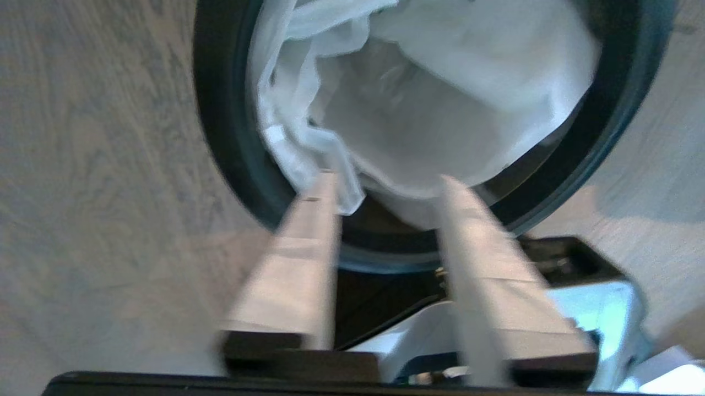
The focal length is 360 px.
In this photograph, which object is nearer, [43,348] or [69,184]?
[69,184]

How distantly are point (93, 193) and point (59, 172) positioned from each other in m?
0.047

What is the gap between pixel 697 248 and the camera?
32.41 inches

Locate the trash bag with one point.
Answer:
(429,104)

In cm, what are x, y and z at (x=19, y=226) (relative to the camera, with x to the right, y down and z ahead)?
(-48.1, 3.0, 51.6)

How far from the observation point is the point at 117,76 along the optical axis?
44.1 centimetres

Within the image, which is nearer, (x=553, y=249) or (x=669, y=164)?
(x=553, y=249)

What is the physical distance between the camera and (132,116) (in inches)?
18.34

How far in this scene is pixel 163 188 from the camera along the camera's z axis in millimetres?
522

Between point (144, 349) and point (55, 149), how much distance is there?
0.423 m

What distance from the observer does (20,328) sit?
0.616 meters

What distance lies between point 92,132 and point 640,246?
3.439ft

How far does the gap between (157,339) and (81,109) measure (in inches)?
17.59

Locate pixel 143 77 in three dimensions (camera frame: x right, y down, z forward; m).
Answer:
(-0.261, -0.160, 0.447)

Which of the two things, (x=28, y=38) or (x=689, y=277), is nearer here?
(x=28, y=38)

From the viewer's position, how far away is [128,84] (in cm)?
44.8

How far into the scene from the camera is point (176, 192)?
0.528m

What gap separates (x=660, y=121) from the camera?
2.033 ft
